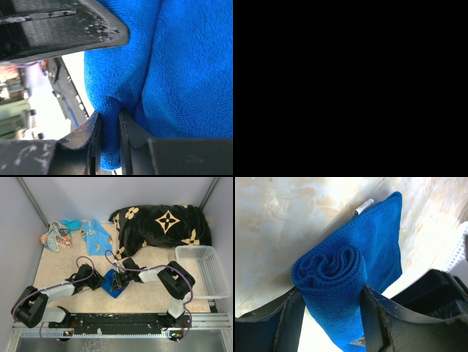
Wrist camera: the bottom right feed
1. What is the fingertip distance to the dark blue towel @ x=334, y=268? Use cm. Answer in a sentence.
The straight-line distance between the gripper tips and the dark blue towel @ x=334, y=268 is 2.6 centimeters.
